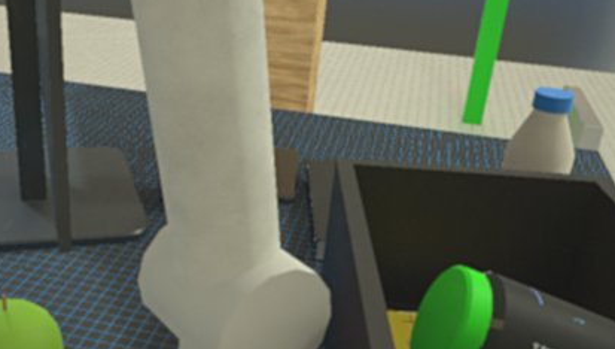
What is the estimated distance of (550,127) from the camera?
631mm

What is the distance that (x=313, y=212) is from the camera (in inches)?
27.95

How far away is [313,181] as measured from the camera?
0.777 metres

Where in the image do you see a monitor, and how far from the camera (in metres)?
(93, 169), 0.780 metres

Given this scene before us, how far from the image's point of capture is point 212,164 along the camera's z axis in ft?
1.071

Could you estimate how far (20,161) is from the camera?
0.679m

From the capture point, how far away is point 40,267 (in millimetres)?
606

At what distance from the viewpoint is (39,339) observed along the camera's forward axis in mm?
436

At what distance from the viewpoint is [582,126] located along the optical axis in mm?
2319
